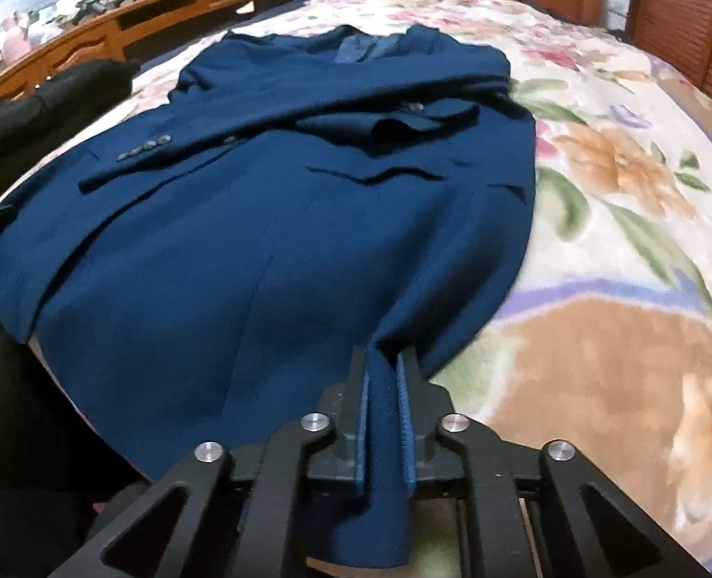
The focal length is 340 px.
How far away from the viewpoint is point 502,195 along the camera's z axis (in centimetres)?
16.7

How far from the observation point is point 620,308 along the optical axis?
0.128m

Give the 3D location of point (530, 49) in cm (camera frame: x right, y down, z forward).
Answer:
(34.4, -47.8, 49.8)

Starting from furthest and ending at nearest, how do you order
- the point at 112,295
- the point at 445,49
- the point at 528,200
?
the point at 445,49
the point at 528,200
the point at 112,295

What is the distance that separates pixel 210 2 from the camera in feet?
3.798

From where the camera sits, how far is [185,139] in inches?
9.39

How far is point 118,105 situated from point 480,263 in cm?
65.4

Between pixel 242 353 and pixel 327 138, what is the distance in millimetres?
171

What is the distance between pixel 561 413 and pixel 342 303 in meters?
0.091

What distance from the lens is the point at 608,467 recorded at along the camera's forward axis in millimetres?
85

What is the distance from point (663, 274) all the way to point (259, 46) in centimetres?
53.2

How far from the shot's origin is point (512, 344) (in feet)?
0.412

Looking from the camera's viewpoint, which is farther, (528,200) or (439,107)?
(439,107)

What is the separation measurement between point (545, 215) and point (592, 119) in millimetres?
226

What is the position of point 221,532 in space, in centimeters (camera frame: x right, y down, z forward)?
(-2.9, 5.1, 5.5)

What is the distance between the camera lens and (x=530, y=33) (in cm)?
67.1

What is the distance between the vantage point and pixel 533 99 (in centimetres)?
31.2

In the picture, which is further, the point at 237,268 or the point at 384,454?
the point at 237,268

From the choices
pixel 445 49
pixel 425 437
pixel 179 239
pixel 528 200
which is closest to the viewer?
pixel 425 437

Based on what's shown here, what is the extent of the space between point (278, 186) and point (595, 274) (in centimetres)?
17.5

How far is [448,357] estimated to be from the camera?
126 millimetres

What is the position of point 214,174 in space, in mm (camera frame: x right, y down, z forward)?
(-89, -69, 192)

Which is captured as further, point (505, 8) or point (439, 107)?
point (505, 8)
